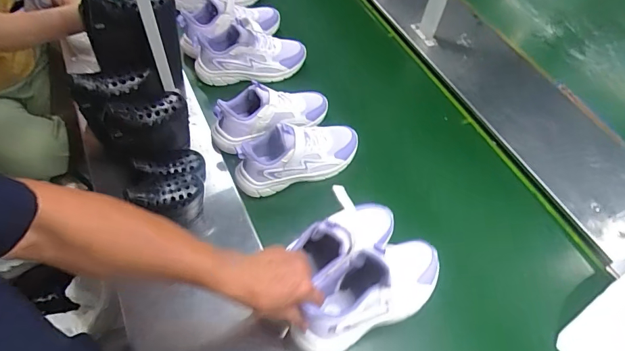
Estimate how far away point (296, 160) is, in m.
0.72
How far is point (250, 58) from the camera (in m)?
0.90
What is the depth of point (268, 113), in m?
0.77
